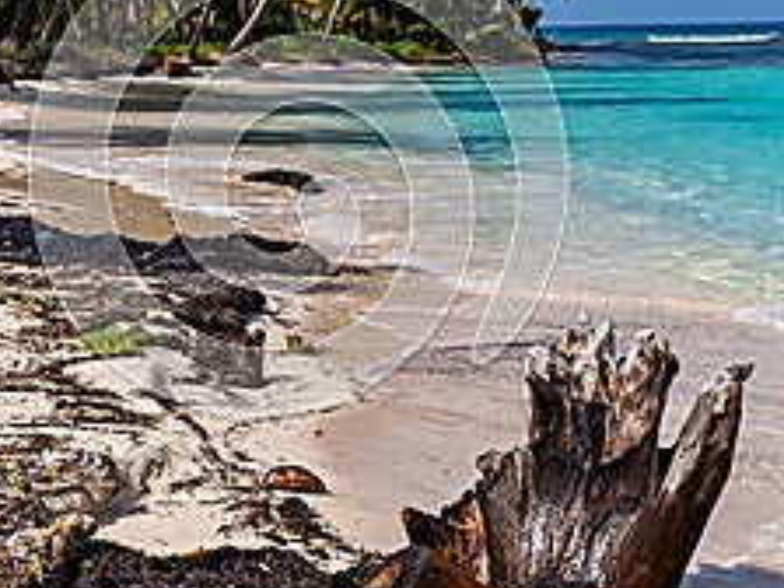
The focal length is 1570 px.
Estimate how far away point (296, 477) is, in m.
6.18
